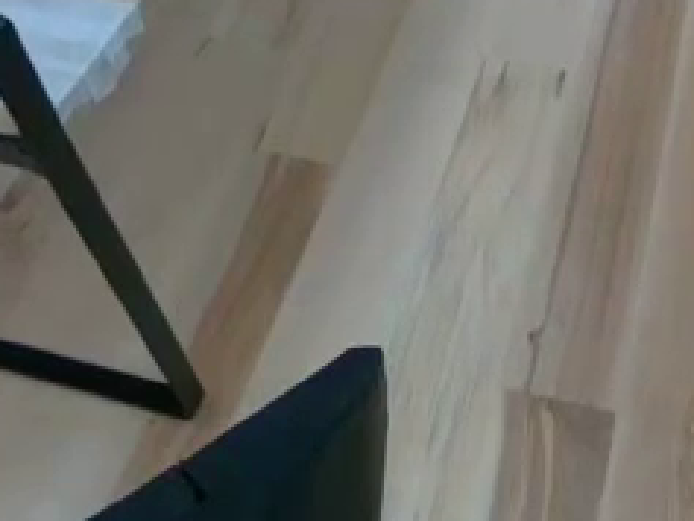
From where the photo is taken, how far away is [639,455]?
12.63 inches

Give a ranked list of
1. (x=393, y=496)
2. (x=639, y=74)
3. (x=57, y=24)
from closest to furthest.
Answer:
1. (x=57, y=24)
2. (x=393, y=496)
3. (x=639, y=74)

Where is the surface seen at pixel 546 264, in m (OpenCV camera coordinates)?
(0.079, 0.002, 0.368)

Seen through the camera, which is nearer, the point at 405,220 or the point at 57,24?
the point at 57,24

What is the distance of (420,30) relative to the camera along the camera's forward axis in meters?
0.449

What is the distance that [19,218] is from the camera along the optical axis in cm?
41.0

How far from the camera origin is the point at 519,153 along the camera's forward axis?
15.80 inches

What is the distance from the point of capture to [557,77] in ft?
1.389

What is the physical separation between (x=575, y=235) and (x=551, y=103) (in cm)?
7.3

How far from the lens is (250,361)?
360 mm

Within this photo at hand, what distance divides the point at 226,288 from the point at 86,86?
148 mm

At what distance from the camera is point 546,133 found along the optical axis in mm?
406

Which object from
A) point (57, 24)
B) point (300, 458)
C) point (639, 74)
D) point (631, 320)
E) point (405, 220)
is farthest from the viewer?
point (639, 74)

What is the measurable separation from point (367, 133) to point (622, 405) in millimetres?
163

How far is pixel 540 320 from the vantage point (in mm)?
355

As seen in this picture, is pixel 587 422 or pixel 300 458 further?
pixel 587 422

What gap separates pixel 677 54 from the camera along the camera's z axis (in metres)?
0.425

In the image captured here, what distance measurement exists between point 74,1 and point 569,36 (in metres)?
0.256

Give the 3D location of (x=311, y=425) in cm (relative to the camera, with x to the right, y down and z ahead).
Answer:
(-0.3, 1.4, 8.5)

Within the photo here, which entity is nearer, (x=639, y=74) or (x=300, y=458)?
(x=300, y=458)

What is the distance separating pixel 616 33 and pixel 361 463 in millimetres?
387

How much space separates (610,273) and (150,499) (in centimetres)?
31.4

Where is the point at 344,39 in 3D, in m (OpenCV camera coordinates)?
(0.000, -0.105, 0.451)
